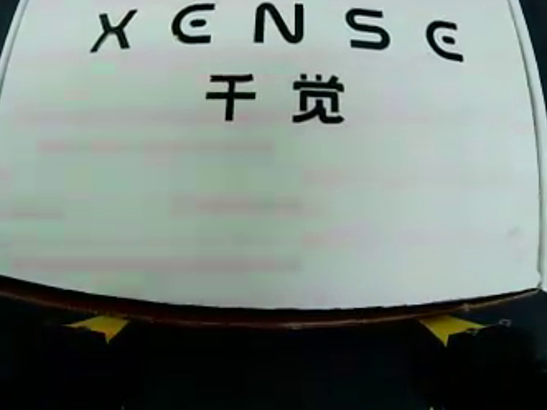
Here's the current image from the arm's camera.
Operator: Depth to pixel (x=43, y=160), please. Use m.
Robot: around 0.08 meters
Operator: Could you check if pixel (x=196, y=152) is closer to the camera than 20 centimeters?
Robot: yes
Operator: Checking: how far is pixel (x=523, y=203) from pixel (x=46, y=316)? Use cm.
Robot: around 18 centimeters
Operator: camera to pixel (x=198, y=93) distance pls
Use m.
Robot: around 0.08 meters
